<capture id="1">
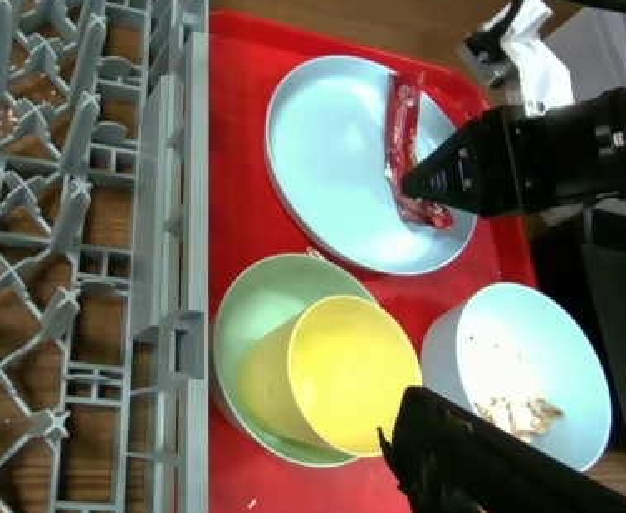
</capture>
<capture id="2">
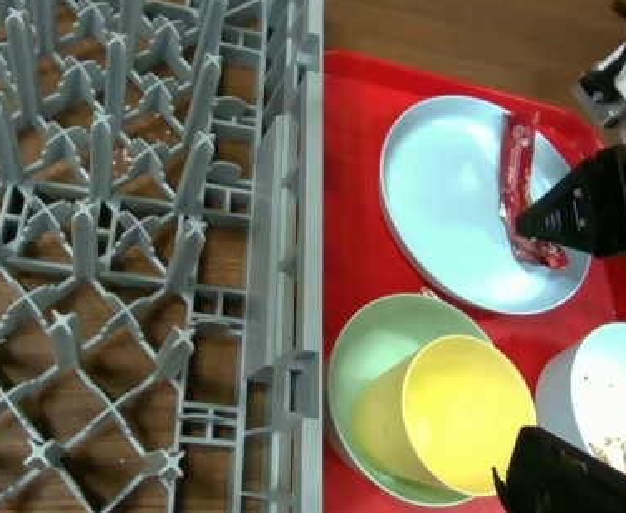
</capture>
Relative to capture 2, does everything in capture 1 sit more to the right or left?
left
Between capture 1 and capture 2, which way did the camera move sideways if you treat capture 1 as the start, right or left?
left
